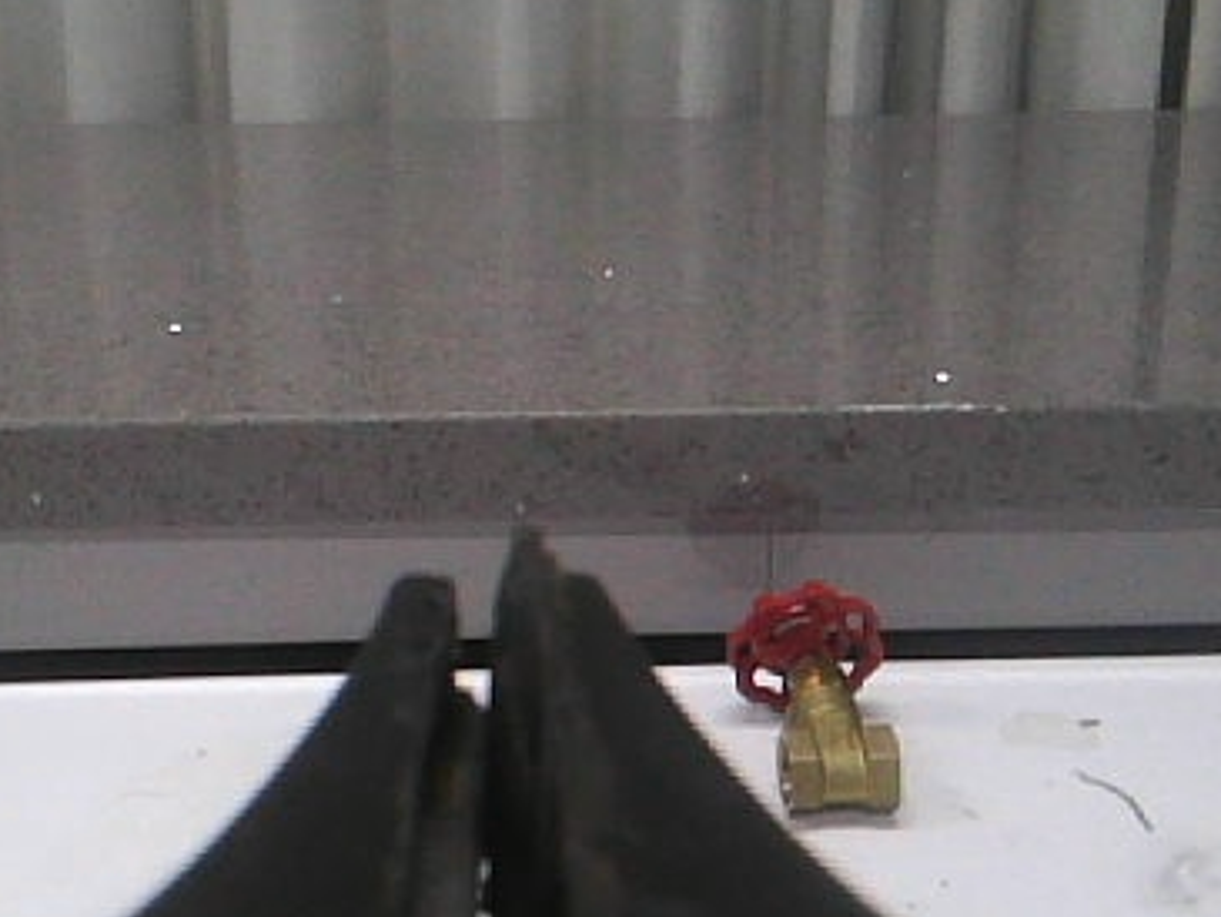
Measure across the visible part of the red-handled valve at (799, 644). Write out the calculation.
True span ≈ 5.0 cm
Endpoints: (730, 664), (878, 623)
Span in the image = √((878 − 730)² + (664 − 623)²) = 154 px
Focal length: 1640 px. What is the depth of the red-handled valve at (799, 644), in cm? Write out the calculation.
Depth = focal length × true span / span in the image = 1640 × 5.0 / 154 = 53.2 cm
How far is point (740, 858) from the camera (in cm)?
8.2
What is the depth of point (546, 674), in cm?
10.3
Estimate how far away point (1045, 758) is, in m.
0.524
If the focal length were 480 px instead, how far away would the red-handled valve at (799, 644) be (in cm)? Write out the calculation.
Depth = focal length × true span / span in the image = 480 × 5.0 / 154 = 15.6 cm
